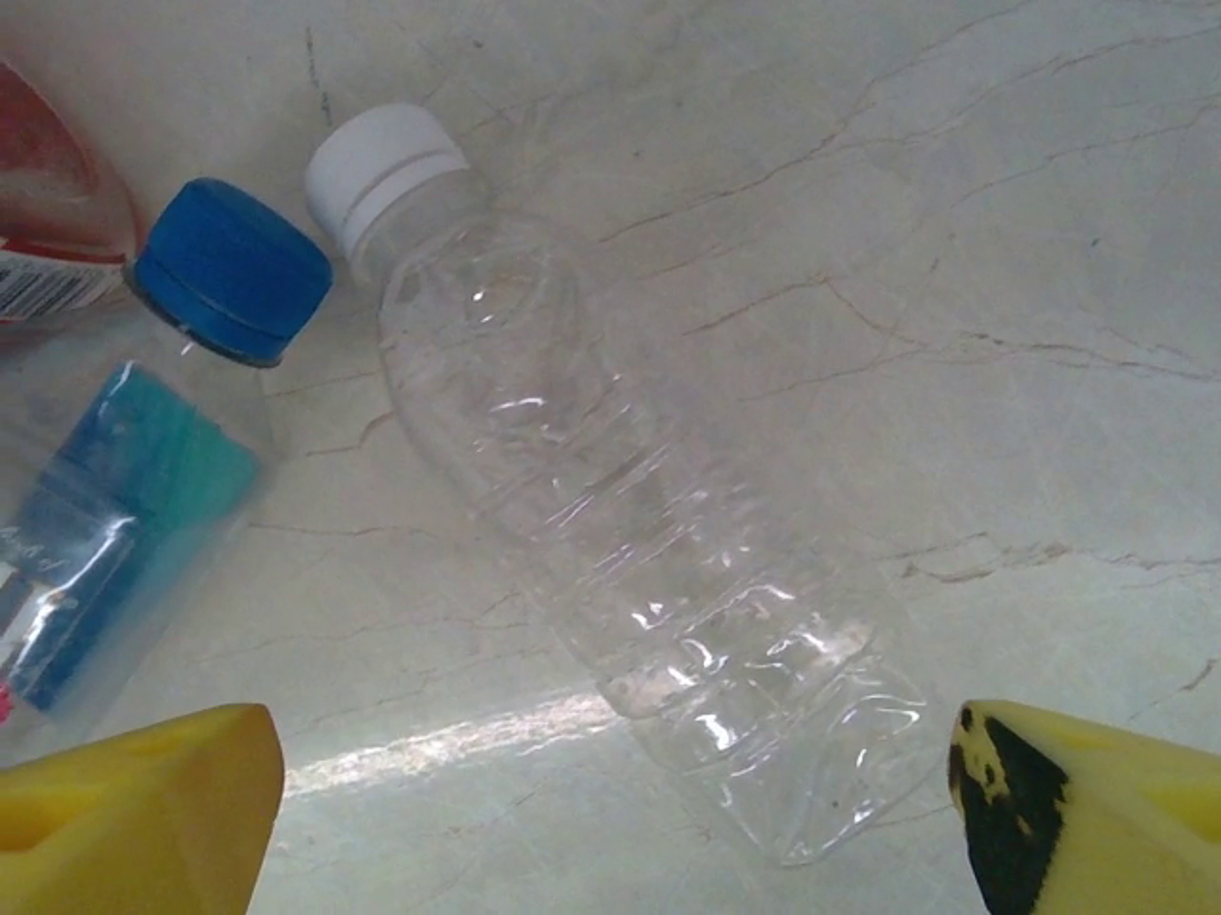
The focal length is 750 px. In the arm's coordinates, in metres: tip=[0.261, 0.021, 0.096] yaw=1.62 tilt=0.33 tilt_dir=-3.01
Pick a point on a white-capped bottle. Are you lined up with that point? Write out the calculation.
White-capped bottle: at (630, 572)
Spot straight below the gripper: (622, 561)
Offset right in the image ≈ 0.002 m
Offset up in the image ≈ -0.002 m
Image right, in the arm's axes = (cos(yaw), sin(yaw)) = (cos(1.62), sin(1.62)) = (-0.049, 0.999)
Image up, in the arm's axes = (-sin(yaw), cos(yaw)) = (-0.999, -0.049)
Move = offset right × image right + offset up × image up = 0.002 × (-0.049, 0.999) + (-0.002) × (-0.999, -0.049) = (0.002, 0.002) m
Goal = tip + move = (0.261, 0.021) + (0.002, 0.002) = (0.263, 0.023) m
Length of the move = √(0.002² + 0.002²) = 0.003 m
Lined up (within 0.02 m)? 0.003 < 0.02, so yes
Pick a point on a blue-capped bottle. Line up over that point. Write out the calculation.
Blue-capped bottle: at (182, 401)
Spot straight below the gripper: (622, 561)
Offset right in the image ≈ -0.103 m
Offset up in the image ≈ 0.040 m
Image right, in the arm's axes = (cos(yaw), sin(yaw)) = (cos(1.62), sin(1.62)) = (-0.049, 0.999)
Image up, in the arm's axes = (-sin(yaw), cos(yaw)) = (-0.999, -0.049)
Move = offset right × image right + offset up × image up = -0.103 × (-0.049, 0.999) + 0.040 × (-0.999, -0.049) = (-0.035, -0.105) m
Goal = tip + move = (0.261, 0.021) + (-0.035, -0.105) = (0.226, -0.084) m
Length of the move = √((-0.035)² + (-0.105)²) = 0.111 m
Lined up before moving (within 0.02 m)? 0.111 ≥ 0.02, so no
